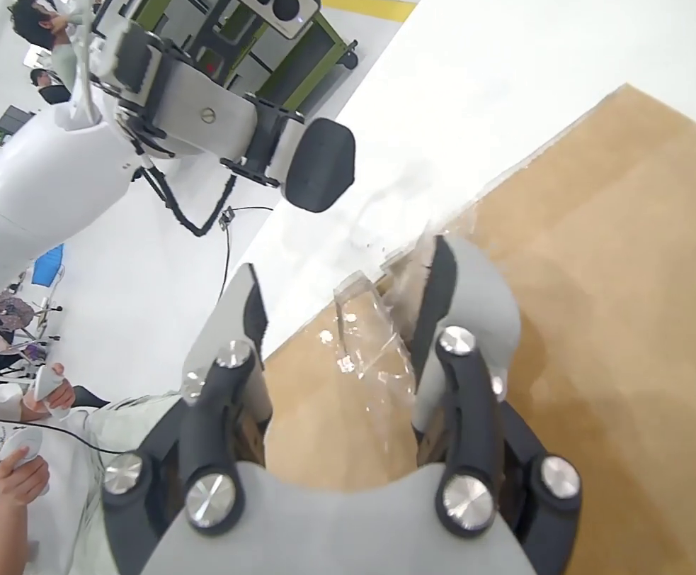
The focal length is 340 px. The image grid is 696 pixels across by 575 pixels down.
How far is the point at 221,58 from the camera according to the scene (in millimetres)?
238

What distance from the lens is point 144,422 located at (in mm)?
750

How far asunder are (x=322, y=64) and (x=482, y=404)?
1616 millimetres

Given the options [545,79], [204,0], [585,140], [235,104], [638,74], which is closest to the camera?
[585,140]

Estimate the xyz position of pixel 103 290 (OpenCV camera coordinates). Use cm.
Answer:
(-194.6, 2.9, 264.5)

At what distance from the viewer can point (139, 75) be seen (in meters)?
0.143

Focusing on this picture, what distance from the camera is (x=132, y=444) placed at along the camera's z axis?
2.402 feet

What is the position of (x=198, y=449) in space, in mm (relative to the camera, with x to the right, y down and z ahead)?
(-29, 32, 66)

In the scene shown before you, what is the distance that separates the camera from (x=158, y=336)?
1910 millimetres

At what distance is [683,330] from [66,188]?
1.267 feet

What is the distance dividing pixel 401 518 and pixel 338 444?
106mm

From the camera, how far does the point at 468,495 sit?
0.188ft

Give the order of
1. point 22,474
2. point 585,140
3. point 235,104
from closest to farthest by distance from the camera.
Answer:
point 585,140, point 235,104, point 22,474

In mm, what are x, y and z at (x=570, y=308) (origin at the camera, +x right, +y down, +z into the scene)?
(72, 7, 107)

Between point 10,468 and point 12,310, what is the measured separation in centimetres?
321.3

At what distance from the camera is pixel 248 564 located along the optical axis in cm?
5.2

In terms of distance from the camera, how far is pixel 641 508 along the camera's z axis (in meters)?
0.086

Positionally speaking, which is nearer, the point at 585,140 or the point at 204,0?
the point at 585,140

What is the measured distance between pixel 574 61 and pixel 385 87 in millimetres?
224

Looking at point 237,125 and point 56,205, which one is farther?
point 56,205

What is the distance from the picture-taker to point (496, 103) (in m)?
0.318

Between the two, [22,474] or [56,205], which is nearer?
[56,205]

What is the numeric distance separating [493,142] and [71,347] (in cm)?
345.2
